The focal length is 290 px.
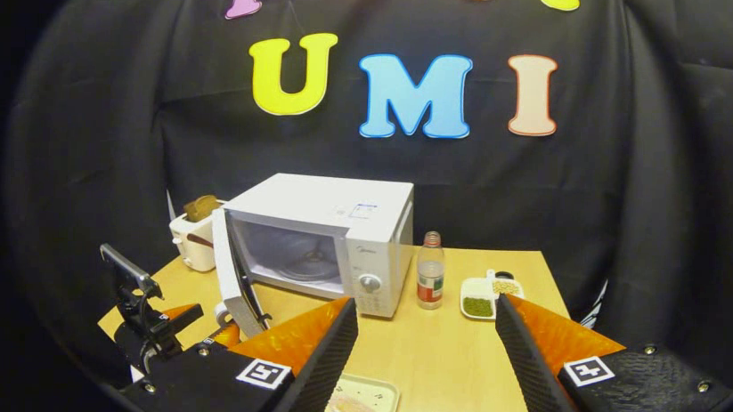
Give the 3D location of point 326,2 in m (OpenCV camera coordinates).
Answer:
(-0.183, -0.755, 0.716)

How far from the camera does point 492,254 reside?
2.576 ft

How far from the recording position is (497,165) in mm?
815

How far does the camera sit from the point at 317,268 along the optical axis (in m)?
0.69

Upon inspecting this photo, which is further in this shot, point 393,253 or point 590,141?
point 590,141

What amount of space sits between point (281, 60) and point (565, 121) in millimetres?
970

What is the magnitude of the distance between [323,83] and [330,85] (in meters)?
0.03

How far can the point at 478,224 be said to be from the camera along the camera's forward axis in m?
0.90

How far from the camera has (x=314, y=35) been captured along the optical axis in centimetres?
77.0

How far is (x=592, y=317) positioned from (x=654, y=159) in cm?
74.4

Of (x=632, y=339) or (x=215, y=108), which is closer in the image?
(x=632, y=339)

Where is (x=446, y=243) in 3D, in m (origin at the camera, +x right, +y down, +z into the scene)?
(0.274, 0.151, 0.952)

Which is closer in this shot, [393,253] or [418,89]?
[393,253]

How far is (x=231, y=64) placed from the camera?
2.792ft

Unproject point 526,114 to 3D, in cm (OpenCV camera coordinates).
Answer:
(48.4, -31.9, 72.9)

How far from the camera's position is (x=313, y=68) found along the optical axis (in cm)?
81.6

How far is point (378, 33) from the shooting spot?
74.0cm

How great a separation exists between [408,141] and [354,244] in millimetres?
494

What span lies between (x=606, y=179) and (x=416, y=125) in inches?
26.59

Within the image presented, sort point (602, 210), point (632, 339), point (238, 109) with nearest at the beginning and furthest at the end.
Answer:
point (632, 339), point (602, 210), point (238, 109)

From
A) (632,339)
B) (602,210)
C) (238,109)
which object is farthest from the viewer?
(238,109)

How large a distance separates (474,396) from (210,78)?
1.30 metres

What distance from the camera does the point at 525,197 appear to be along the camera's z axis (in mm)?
819
